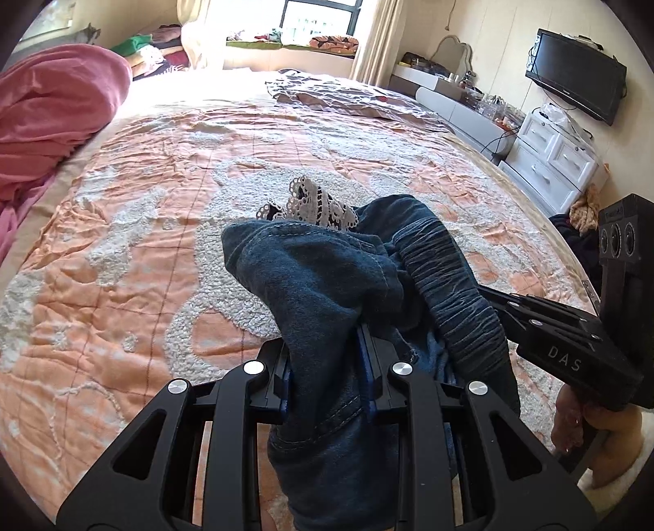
lens-to-spot at pixel (330, 295) distance (centimetres)	11
the spot at pixel (383, 385) z-depth (centimetres)	7
depth of the spot at pixel (483, 274) (centimetres)	30
3D dist the spot at pixel (383, 385) to the spot at pixel (303, 284) (centimetres)	5
the spot at pixel (328, 83) / the spot at pixel (330, 295) distance (centimetres)	130
d(the spot at pixel (456, 274), the spot at pixel (483, 274)) (centimetres)	23
